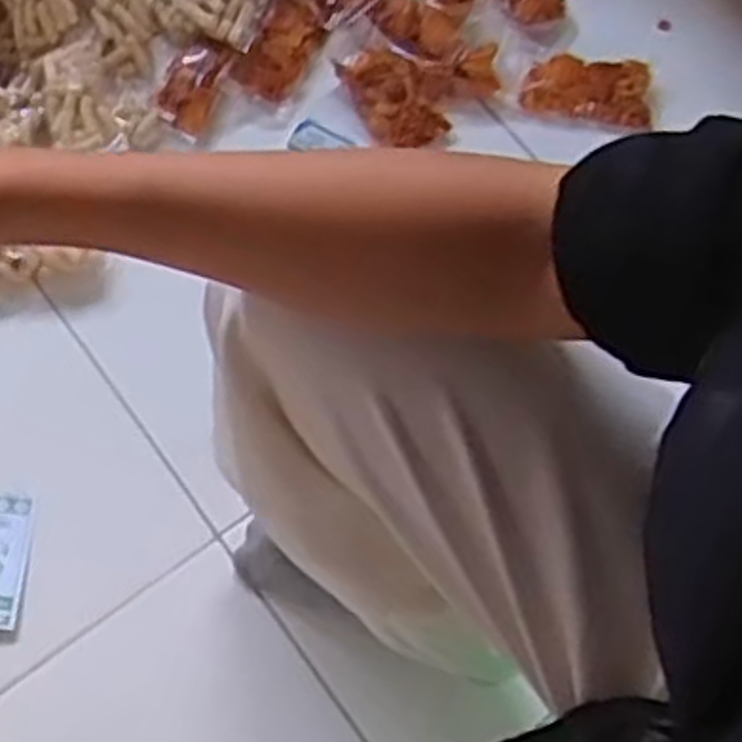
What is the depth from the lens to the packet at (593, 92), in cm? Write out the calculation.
Opposite edges: (521, 86), (652, 100)
True size across the line of sight ~ 11.2 cm
Apparent size = sqrt((652 - 521)**2 + (100 - 86)**2) = 132 px
Focal length ~ 1080 px
Distance = focal length * true size / apparent size = 1080 * 11.2 / 132 = 91.6 cm
